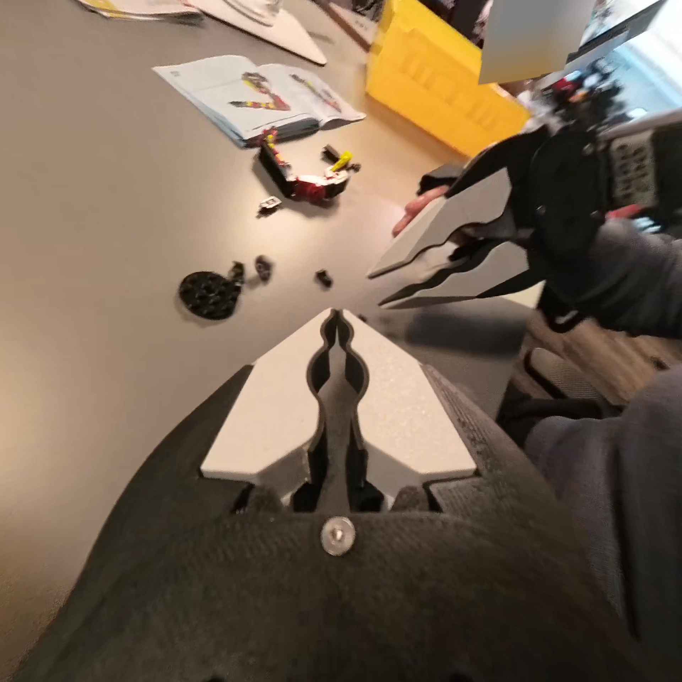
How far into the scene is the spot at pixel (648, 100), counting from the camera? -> Approx. 377.6 centimetres
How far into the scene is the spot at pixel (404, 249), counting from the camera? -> Approx. 17.6 centimetres
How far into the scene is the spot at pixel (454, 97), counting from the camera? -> Approx. 48.3 centimetres
